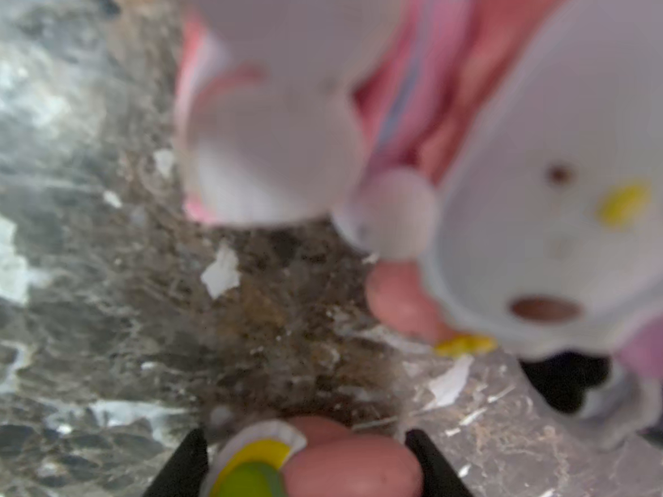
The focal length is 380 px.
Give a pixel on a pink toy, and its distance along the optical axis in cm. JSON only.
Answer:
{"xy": [351, 476], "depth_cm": 7.2}

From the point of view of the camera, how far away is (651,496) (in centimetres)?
20.4

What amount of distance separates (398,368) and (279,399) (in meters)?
0.031

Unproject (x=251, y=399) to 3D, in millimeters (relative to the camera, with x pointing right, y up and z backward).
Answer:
(-20, -35, -94)

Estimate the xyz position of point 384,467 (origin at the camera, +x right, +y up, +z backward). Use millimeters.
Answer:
(10, -38, -74)

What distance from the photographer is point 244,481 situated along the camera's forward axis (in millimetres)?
74

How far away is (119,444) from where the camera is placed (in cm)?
9.2

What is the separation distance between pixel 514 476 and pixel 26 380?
16.5 centimetres

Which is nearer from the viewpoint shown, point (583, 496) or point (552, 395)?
point (552, 395)

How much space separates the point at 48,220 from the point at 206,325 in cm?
3.3

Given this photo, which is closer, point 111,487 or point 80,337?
point 80,337

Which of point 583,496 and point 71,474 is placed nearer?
point 71,474

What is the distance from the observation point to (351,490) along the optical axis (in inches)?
2.82

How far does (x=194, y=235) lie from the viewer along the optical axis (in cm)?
6.4

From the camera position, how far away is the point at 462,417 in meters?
0.120

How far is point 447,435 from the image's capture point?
0.408 feet

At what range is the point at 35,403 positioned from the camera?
0.257 feet

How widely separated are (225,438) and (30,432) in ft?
0.146
